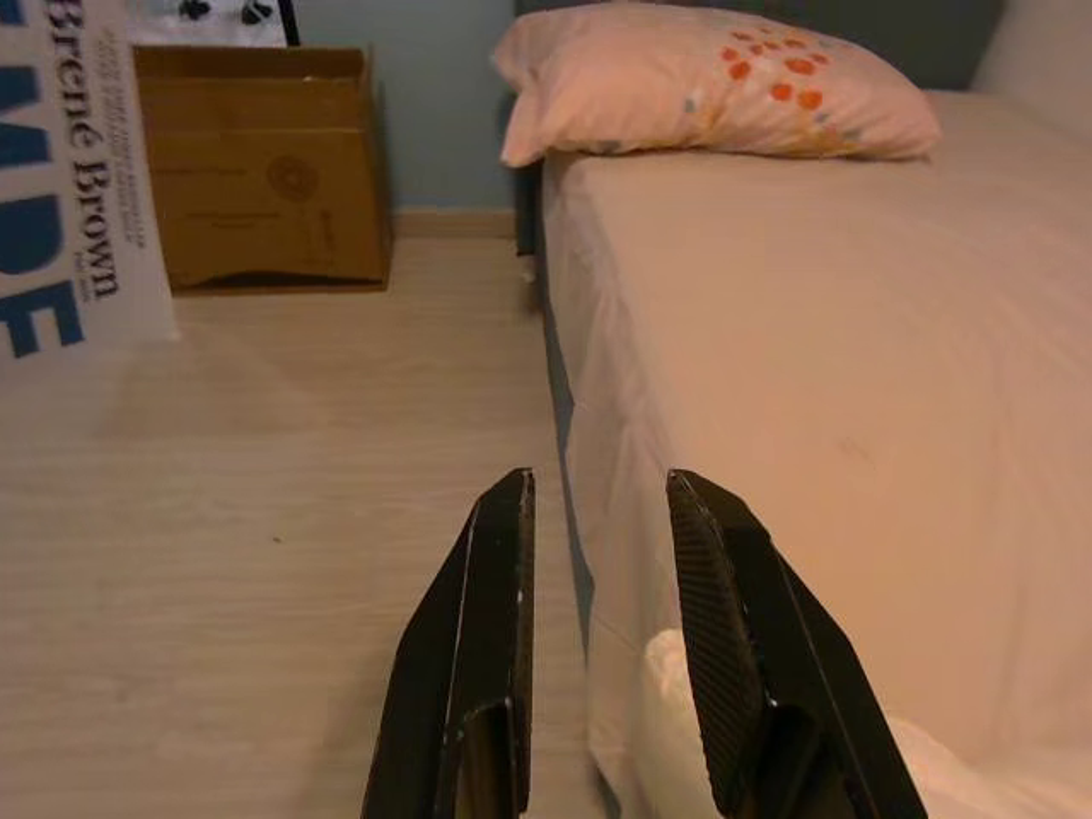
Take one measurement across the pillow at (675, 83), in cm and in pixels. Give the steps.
Physical size ~ 56.6 cm
Endpoints: (511, 86), (907, 79)
Size in pixels = sqrt((907 - 511)**2 + (86 - 79)**2) = 396 px
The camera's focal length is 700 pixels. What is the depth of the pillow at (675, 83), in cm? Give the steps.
Distance = focal length * physical size / size in pixels = 700 * 56.6 / 396 = 100.1 cm
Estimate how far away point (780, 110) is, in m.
0.936
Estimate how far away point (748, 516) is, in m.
0.092
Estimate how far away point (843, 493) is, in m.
0.488
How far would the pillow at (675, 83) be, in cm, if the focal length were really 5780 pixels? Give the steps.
Distance = focal length * physical size / size in pixels = 5780 * 56.6 / 396 = 826.1 cm
